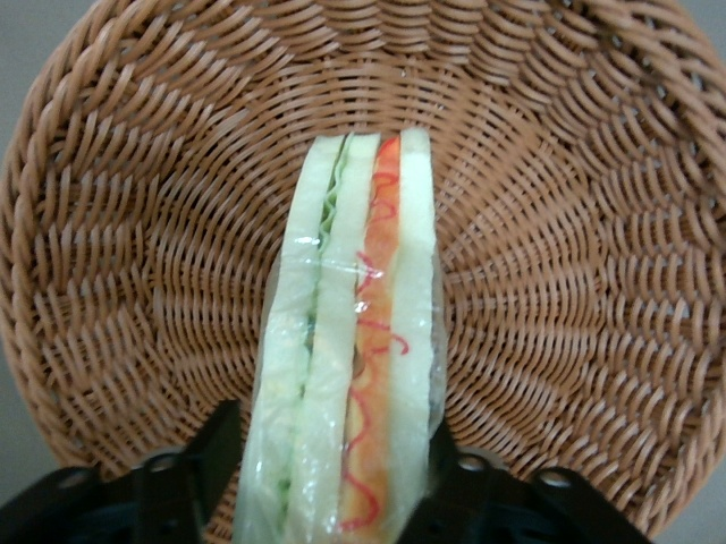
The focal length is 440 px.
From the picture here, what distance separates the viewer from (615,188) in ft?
0.59

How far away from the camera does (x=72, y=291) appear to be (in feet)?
0.61

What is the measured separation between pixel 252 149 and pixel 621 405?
0.654ft

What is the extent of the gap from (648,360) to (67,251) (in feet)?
0.81

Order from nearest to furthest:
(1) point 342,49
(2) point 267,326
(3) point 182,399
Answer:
(2) point 267,326, (1) point 342,49, (3) point 182,399

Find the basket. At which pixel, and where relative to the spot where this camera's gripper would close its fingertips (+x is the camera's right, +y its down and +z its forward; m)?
(567, 283), offset (0.103, -0.050, 0.034)

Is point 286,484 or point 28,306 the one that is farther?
point 28,306

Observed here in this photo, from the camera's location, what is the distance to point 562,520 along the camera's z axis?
0.09 meters

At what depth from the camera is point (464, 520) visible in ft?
0.28

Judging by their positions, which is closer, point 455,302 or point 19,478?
point 455,302

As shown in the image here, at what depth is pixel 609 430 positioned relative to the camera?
7.75 inches

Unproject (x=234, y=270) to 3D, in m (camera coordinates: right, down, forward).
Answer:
(-0.062, -0.004, 0.208)

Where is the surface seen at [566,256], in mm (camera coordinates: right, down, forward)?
(89, -9, 194)

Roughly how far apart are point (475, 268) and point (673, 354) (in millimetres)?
86

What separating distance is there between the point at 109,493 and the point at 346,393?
63 millimetres

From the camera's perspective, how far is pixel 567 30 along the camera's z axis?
14.5 cm

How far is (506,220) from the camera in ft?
0.63

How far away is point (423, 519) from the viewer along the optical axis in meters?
0.09
